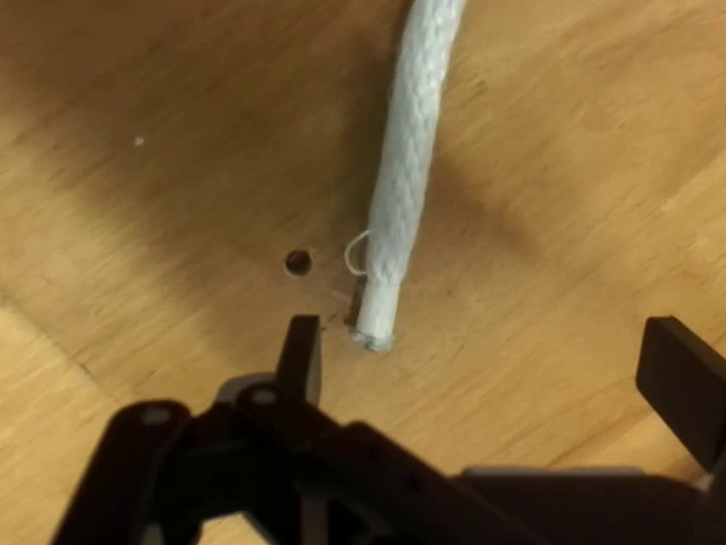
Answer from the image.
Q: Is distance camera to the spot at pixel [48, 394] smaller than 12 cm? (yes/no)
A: No
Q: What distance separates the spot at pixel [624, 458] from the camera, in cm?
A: Approximately 25.4 cm.
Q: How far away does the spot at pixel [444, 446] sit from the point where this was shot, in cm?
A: Estimated at 23.8 cm.
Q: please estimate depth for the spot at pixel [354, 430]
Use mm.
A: Estimated at 97 mm.
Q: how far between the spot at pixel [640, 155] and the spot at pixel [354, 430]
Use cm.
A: Approximately 17.7 cm.
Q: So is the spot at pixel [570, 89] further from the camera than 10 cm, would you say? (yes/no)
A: Yes
